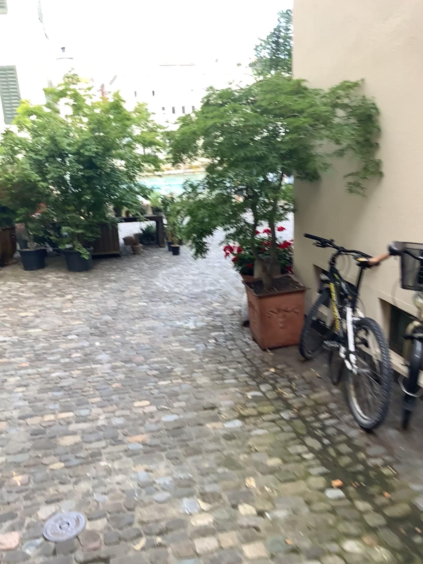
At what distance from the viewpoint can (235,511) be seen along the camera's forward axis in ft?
7.18

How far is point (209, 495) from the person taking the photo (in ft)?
7.56

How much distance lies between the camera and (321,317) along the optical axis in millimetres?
3941

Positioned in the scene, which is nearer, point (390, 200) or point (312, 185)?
point (390, 200)

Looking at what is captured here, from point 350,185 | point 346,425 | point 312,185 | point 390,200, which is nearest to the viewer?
point 346,425

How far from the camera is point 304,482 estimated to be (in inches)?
93.8

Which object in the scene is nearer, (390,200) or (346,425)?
(346,425)

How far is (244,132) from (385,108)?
96 cm

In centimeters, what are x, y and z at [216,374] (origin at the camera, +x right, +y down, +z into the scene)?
(4, 79, 376)

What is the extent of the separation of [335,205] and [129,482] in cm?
270

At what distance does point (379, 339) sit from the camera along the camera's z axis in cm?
287

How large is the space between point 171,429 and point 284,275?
2154 millimetres

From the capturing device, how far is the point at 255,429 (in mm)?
2906

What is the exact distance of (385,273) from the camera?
11.0 feet

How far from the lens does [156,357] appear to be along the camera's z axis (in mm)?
4188

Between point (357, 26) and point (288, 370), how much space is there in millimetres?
2600

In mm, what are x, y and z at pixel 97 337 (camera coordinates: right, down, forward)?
(-1158, 625, 4777)

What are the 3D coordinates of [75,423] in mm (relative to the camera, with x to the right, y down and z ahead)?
(-887, 963, 3064)

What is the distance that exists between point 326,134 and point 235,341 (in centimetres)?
216

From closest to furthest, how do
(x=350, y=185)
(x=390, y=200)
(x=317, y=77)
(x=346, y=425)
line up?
(x=346, y=425) < (x=390, y=200) < (x=350, y=185) < (x=317, y=77)

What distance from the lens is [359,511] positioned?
2160mm

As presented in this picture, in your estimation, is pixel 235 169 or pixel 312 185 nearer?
pixel 235 169

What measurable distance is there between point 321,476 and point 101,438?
1322mm
